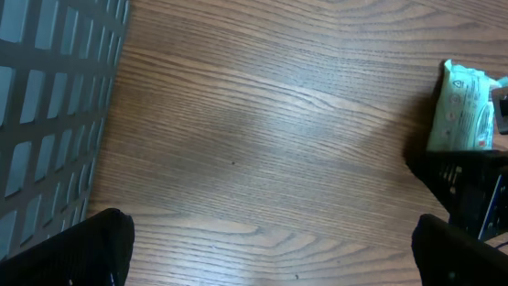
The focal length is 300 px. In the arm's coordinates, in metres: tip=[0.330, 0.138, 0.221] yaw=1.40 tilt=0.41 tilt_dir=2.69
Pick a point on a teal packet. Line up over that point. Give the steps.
Teal packet: pixel (463, 126)
Where the gripper would land: (244, 139)
Error right in the image ≈ 0.242 m
Error up in the image ≈ 0.014 m
Image right, in the arm's axes = (cos(yaw), sin(yaw)) = (cos(1.40), sin(1.40)) = (0.170, 0.985)
Image up, in the arm's axes = (-sin(yaw), cos(yaw)) = (-0.985, 0.170)
Move = error right * image right + error up * image up = 0.242 * (0.170, 0.985) + 0.014 * (-0.985, 0.170) = (0.027, 0.241) m
New position = tip + move = (0.330, 0.138) + (0.027, 0.241) = (0.357, 0.379) m
Length of the move = sqrt(0.027^2 + 0.241^2) = 0.243 m
Lined up before moving (within 0.02 m)? 0.243 >= 0.02, so no
